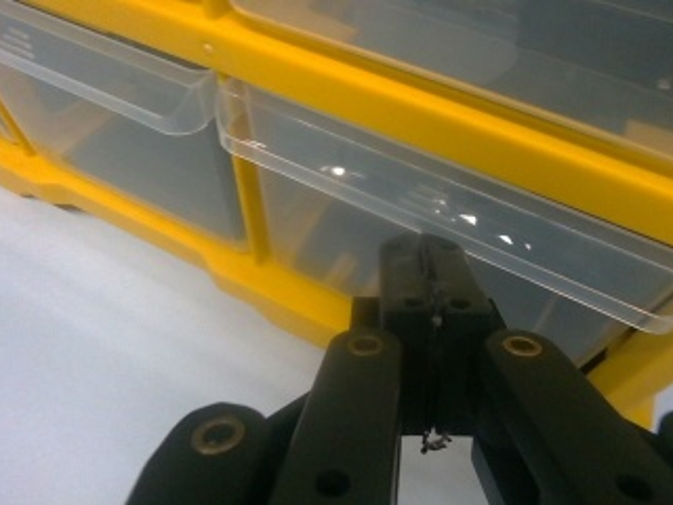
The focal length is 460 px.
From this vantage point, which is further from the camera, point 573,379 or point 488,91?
point 488,91

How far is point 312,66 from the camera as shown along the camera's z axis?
0.098 meters

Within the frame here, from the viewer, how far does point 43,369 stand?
18.1 centimetres

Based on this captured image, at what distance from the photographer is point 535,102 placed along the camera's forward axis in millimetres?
88

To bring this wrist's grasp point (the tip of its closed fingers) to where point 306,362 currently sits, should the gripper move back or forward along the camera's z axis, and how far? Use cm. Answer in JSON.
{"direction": "forward", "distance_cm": 7.1}

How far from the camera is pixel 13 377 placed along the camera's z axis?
17.9 cm

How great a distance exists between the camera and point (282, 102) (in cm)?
11.1

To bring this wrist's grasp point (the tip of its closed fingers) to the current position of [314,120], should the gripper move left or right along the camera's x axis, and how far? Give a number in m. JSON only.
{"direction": "left", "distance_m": 0.023}

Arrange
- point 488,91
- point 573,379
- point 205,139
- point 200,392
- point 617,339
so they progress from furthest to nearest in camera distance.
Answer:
1. point 200,392
2. point 205,139
3. point 617,339
4. point 488,91
5. point 573,379

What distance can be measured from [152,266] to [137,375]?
1.99 inches

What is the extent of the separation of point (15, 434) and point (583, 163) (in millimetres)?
196

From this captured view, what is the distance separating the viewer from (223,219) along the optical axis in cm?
17.1

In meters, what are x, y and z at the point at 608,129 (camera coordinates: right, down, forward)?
(0.050, -0.023, 0.081)

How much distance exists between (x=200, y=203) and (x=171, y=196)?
0.60 inches

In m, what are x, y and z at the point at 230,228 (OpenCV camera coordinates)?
(-0.039, -0.009, 0.173)

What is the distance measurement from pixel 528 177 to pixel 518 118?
12mm

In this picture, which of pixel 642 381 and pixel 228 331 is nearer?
pixel 642 381

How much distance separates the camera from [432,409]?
0.084m

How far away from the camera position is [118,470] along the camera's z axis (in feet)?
0.526

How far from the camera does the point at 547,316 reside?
108mm

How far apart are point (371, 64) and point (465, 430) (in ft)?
0.244

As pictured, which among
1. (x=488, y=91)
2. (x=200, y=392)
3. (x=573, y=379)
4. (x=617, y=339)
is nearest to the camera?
(x=573, y=379)

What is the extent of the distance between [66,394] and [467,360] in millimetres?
159

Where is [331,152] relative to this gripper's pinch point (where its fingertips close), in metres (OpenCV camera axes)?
(-0.019, -0.031, 0.002)

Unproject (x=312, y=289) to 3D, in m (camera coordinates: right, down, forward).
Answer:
(-0.009, 0.014, 0.173)

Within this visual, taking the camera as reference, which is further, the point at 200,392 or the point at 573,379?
the point at 200,392

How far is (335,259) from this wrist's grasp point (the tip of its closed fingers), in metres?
0.048
